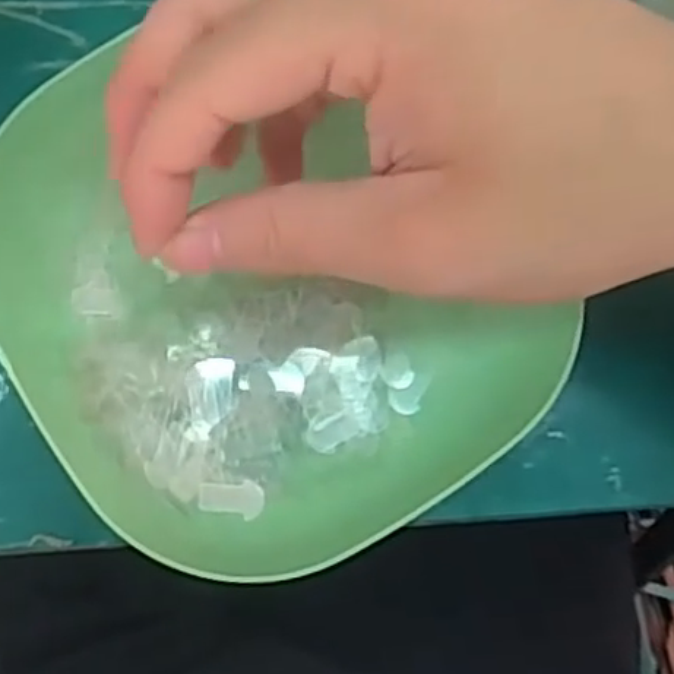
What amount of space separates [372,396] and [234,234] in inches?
3.19

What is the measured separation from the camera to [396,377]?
0.25 meters

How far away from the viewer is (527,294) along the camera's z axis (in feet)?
0.57

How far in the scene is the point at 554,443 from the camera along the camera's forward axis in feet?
0.86

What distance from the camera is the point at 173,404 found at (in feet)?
0.78

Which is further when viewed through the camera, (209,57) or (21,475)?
(21,475)

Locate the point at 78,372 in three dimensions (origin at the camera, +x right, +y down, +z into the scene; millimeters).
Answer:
(-70, 10, 233)

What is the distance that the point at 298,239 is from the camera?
178 millimetres

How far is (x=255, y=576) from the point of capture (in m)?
0.22

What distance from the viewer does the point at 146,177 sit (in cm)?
17.4

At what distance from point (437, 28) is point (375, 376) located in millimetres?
119

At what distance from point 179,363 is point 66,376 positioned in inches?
1.20

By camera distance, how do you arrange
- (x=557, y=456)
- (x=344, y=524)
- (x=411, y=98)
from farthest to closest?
(x=557, y=456), (x=344, y=524), (x=411, y=98)

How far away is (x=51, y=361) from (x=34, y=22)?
0.10 metres

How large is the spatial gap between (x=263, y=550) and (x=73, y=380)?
2.58 inches

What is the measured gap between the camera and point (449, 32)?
0.484 ft

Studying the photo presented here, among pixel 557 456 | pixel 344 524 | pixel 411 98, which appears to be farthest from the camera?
pixel 557 456

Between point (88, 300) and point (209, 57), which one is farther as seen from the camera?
point (88, 300)

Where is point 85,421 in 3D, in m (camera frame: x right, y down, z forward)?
(-0.066, 0.022, 0.229)

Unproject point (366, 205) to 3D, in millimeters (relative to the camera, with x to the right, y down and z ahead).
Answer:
(5, -25, 169)

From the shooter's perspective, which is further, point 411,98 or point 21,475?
point 21,475

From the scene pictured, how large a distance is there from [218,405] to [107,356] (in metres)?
0.03

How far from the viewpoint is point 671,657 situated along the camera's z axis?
932 mm
